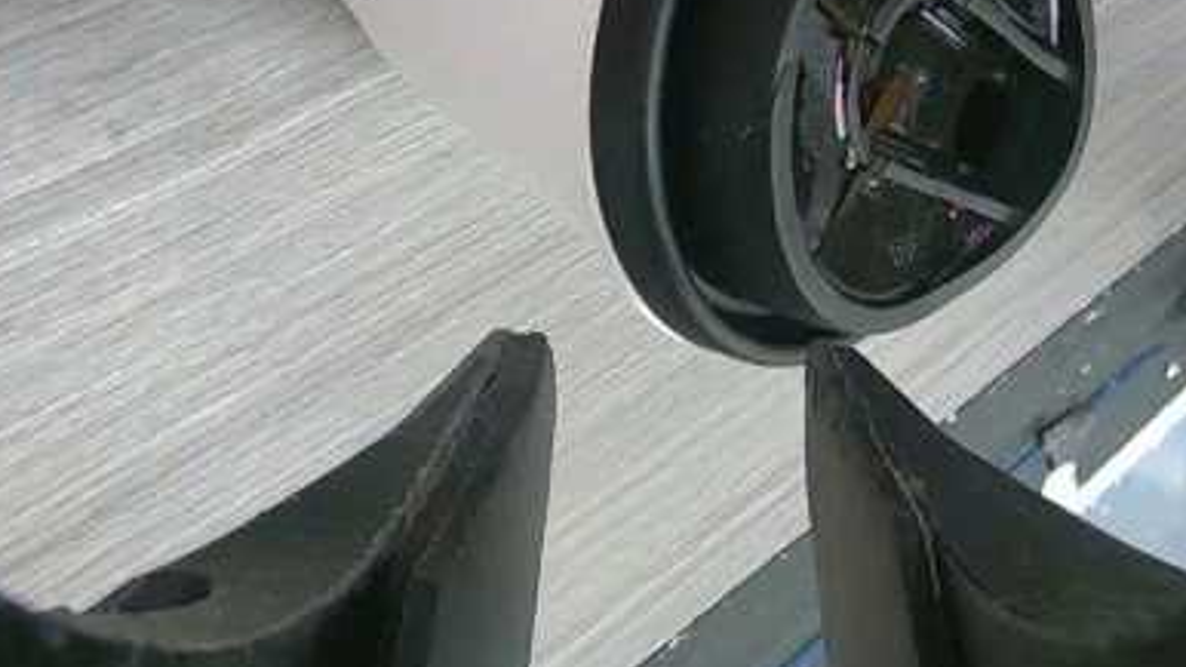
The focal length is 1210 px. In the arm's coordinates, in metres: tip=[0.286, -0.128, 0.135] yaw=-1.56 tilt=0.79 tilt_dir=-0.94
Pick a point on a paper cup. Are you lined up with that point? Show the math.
Paper cup: pixel (763, 10)
Where the gripper would land if lowered vertically: (625, 319)
Gap right in the image ≈ 0.012 m
Gap up in the image ≈ 0.041 m
Image right, in the arm's axes = (cos(yaw), sin(yaw)) = (cos(-1.56), sin(-1.56)) = (0.011, -1.000)
Image up, in the arm's axes = (-sin(yaw), cos(yaw)) = (1.000, 0.011)
Move = gap right × image right + gap up × image up = 0.012 × (0.011, -1.000) + 0.041 × (1.000, 0.011) = (0.041, -0.012) m
Target = tip + move = (0.286, -0.128) + (0.041, -0.012) = (0.327, -0.140) m
Length of the move = √(0.041² + (-0.012)²) = 0.043 m
Lined up (within 0.02 m)? 0.043 ≥ 0.02, so no
